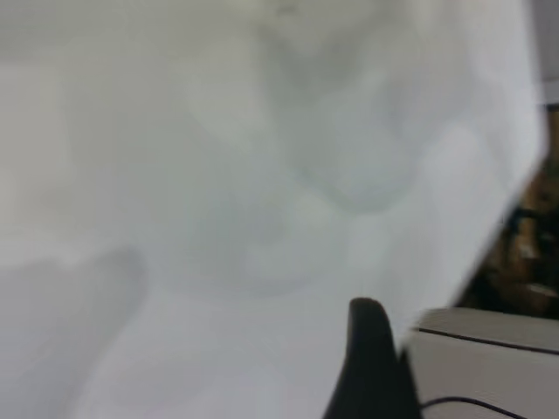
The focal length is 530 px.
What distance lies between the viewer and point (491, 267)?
1845 millimetres

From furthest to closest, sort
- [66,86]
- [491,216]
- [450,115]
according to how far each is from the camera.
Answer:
[491,216] > [450,115] > [66,86]

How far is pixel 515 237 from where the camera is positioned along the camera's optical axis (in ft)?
6.10

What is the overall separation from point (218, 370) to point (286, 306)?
5.7 cm

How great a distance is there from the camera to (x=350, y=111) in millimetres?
345

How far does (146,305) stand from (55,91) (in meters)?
0.09

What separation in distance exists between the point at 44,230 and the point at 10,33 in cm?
6.3

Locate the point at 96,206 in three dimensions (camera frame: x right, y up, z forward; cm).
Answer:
(-6.8, 0.3, 19.4)

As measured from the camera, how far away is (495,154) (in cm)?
59.1

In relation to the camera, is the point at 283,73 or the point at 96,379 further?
the point at 283,73

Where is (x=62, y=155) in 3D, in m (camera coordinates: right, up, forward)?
(-0.076, 0.020, 0.183)

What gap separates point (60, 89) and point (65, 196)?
0.04m

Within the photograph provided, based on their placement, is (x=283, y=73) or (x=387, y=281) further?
(x=387, y=281)

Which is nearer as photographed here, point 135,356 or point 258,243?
point 135,356

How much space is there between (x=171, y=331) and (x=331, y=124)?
165 millimetres

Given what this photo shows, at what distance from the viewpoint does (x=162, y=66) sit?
21.6 cm

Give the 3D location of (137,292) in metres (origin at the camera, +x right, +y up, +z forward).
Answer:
(-0.058, -0.030, 0.209)

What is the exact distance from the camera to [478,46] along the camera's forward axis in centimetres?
53.3

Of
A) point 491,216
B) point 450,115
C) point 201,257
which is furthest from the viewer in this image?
point 491,216

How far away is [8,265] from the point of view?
0.557 feet

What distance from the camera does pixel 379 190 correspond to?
1.254 ft

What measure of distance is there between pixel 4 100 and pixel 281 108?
0.14 meters

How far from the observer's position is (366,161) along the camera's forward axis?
36.5cm
